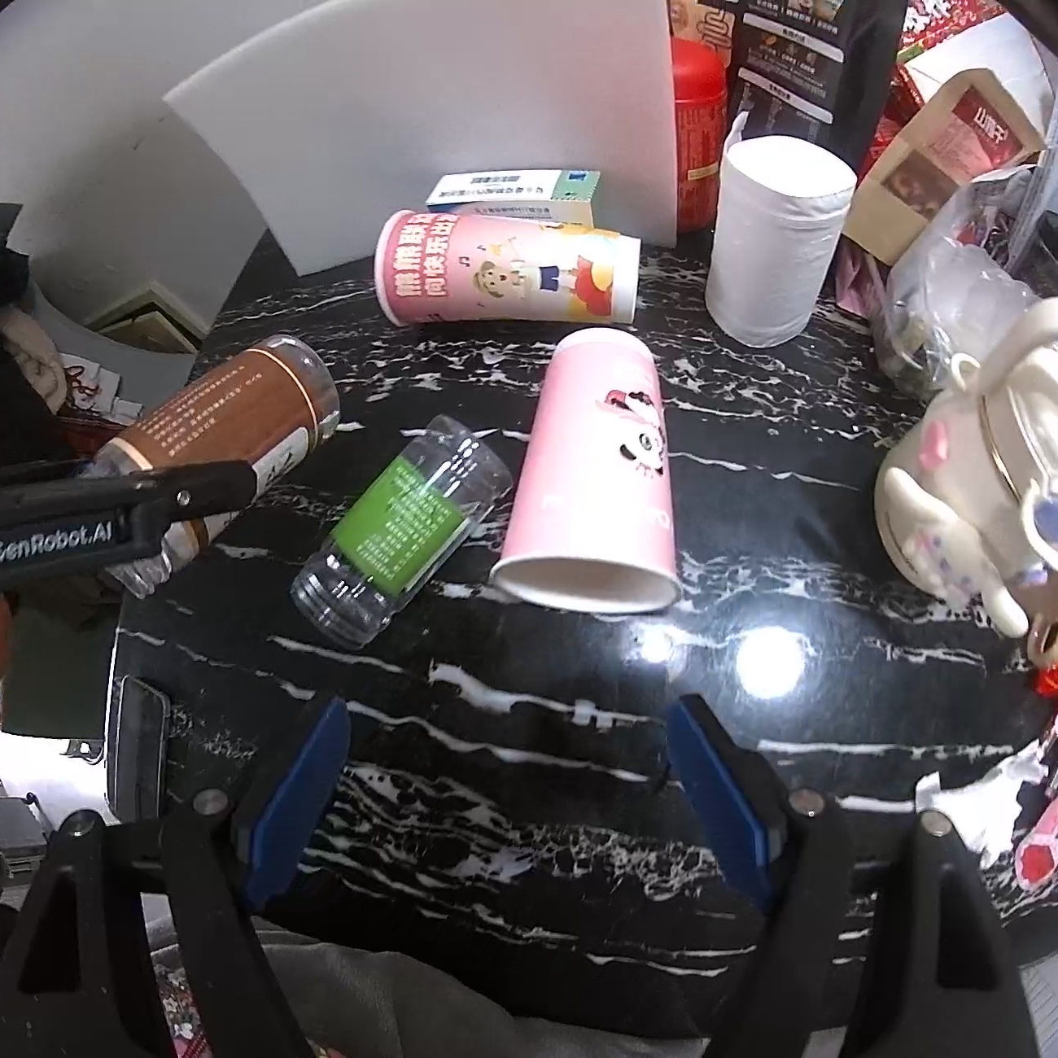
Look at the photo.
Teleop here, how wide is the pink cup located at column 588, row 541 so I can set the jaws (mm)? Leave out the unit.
69
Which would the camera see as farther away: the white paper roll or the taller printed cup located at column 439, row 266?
taller printed cup
